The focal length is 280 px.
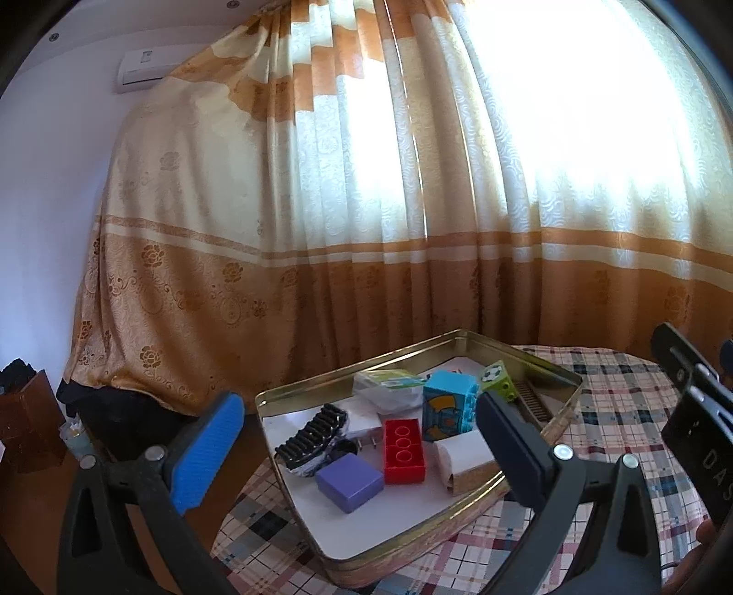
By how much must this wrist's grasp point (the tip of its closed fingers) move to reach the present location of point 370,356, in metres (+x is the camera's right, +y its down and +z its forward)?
(0.045, 0.123, 0.882)

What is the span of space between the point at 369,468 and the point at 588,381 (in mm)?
309

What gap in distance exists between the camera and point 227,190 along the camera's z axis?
92.5 centimetres

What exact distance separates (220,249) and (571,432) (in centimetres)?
107.9

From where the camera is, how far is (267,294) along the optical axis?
1.134 metres

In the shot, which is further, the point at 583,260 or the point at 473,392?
the point at 583,260

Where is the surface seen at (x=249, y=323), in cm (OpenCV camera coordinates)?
(-43.2, 3.9, 105.5)

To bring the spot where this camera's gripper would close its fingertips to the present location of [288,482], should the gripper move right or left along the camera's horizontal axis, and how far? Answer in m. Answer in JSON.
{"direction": "left", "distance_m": 0.059}

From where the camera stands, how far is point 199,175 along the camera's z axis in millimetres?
799

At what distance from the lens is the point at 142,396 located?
702 millimetres

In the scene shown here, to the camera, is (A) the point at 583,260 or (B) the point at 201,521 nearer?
(A) the point at 583,260

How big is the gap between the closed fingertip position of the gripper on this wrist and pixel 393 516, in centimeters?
11.8

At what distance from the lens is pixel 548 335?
0.499 meters

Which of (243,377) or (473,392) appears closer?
(473,392)

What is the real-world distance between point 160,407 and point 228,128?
1113 mm

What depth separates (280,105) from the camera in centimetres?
106.9

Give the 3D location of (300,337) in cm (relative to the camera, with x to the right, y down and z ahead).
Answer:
(-26.7, 10.9, 127.0)

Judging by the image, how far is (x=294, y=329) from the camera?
1.226 meters

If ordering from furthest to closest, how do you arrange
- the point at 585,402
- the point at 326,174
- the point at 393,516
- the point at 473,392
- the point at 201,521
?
the point at 326,174, the point at 201,521, the point at 585,402, the point at 473,392, the point at 393,516

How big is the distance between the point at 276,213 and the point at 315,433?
1121mm

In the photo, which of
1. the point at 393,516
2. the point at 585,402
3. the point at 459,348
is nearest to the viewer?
the point at 393,516

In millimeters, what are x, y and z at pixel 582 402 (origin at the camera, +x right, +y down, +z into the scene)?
(268, 107, 244)

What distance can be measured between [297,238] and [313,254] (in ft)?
0.382

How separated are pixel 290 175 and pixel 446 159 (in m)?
0.840

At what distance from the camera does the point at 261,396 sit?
0.259 metres

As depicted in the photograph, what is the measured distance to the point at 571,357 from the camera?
1.090 ft

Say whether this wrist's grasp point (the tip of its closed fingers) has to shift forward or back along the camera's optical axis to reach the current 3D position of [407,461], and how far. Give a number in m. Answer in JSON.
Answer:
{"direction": "forward", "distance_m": 0.062}
